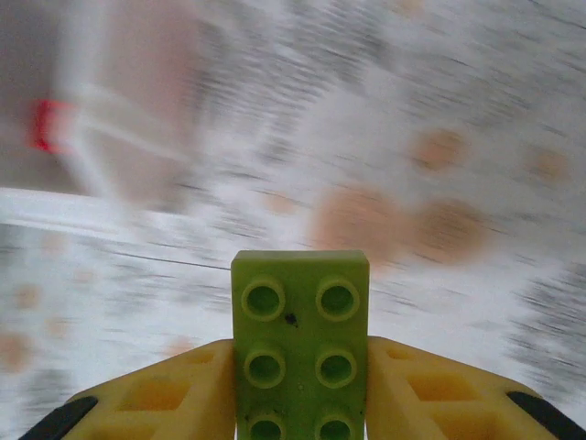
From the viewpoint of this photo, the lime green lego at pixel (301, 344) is 8.3 cm away.
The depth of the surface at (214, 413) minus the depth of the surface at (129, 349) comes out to -15.2 cm.
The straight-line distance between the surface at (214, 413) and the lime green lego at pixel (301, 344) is 2.4 cm.
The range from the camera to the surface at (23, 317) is 25.6 cm.
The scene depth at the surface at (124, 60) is 16.8 cm.
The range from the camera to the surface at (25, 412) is 24.3 cm.
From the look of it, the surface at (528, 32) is 16.2 cm from the camera.
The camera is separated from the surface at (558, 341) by 14.3 cm.
